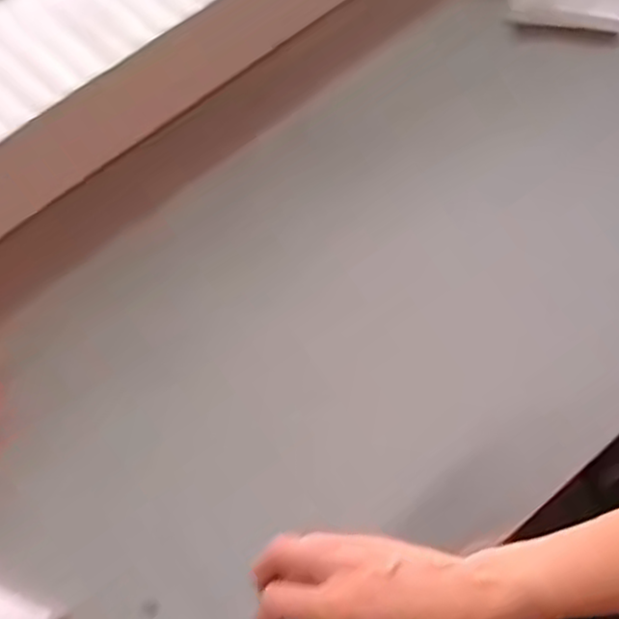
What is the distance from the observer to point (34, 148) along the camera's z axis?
56.4 cm

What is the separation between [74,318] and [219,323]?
0.10 m

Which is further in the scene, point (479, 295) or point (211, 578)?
point (479, 295)

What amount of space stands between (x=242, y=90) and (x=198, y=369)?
21.7 centimetres

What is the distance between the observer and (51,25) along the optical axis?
521 mm

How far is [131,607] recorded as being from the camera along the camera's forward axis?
50.4 centimetres

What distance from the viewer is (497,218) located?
56.3cm

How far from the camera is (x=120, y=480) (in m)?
0.54

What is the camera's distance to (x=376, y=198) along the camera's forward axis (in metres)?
0.59

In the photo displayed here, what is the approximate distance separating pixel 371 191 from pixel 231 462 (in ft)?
0.77

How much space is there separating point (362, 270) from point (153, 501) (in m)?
0.23

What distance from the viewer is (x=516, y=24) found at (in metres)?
0.59

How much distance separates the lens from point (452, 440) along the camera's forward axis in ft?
1.90

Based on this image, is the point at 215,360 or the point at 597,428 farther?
the point at 215,360

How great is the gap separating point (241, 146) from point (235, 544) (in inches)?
11.78

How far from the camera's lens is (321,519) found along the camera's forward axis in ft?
1.86

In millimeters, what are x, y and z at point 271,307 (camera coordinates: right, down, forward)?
(-26, -2, 607)

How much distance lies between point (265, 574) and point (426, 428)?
178 mm

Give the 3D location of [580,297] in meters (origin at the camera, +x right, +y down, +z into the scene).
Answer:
(0.211, -0.010, 0.545)

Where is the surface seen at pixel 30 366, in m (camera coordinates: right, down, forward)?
(-0.184, 0.039, 0.552)
